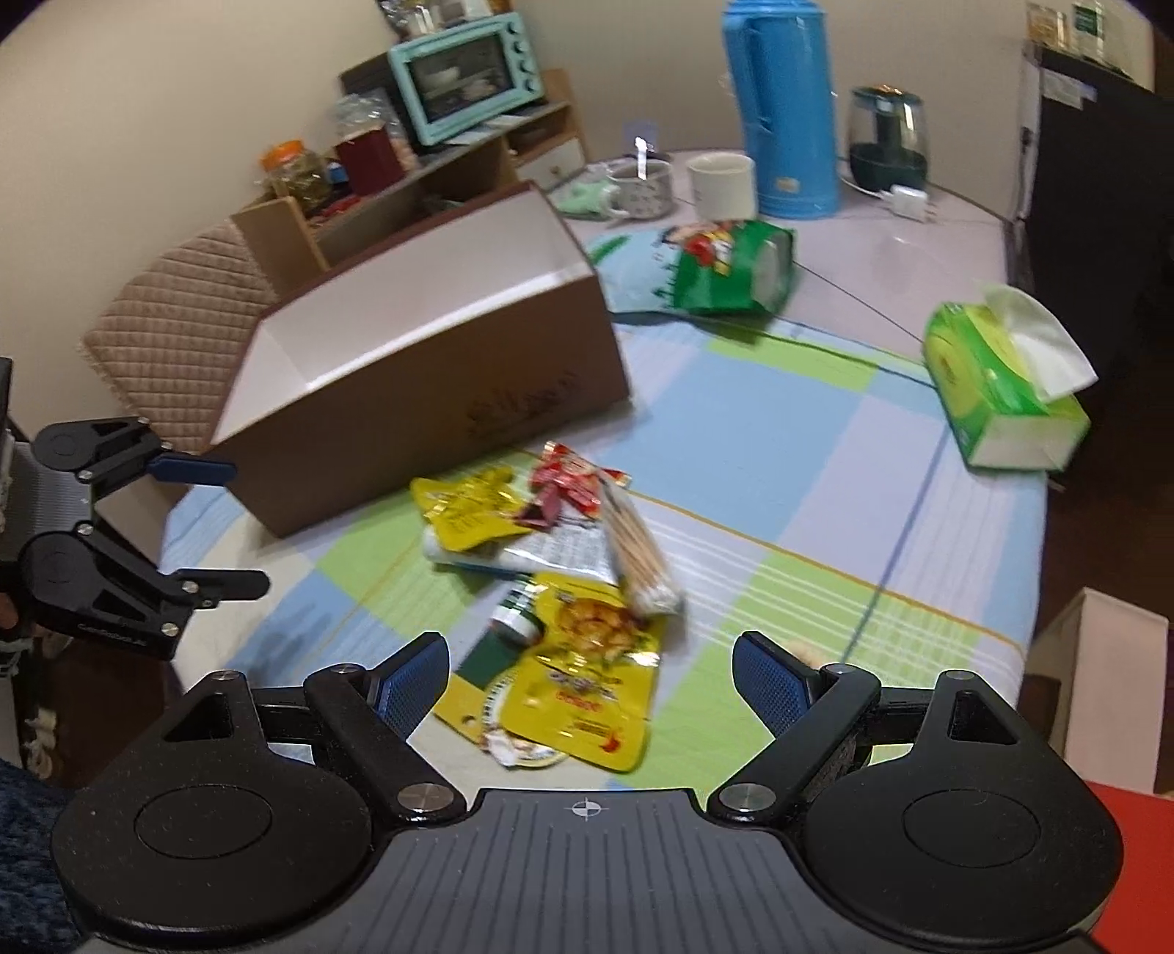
the yellow wrapper @ (580,697) grip opening - 7 cm
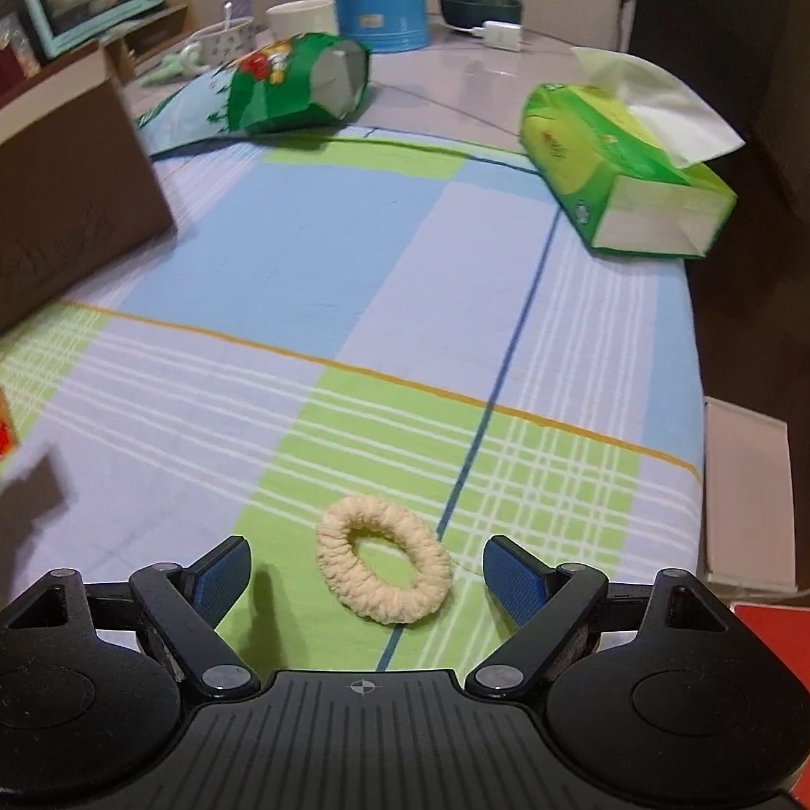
the cream knitted hair scrunchie grip opening - 5 cm
